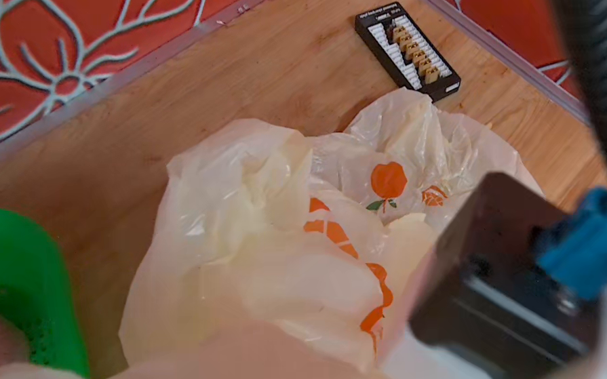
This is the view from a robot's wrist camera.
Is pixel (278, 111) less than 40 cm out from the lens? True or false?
false

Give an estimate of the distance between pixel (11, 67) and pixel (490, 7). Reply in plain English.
The distance separating pixel (11, 67) and pixel (490, 7) is roughly 56.6 cm.

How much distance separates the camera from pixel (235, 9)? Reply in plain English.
From where the picture was taken, pixel (235, 9) is about 66.8 cm away.

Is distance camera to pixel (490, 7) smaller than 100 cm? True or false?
true

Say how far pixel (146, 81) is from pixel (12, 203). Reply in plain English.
A straight line from pixel (146, 81) to pixel (12, 203) would be 17.2 cm long.

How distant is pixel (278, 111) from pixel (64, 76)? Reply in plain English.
Taking depth into account, pixel (64, 76) and pixel (278, 111) are 21.3 cm apart.

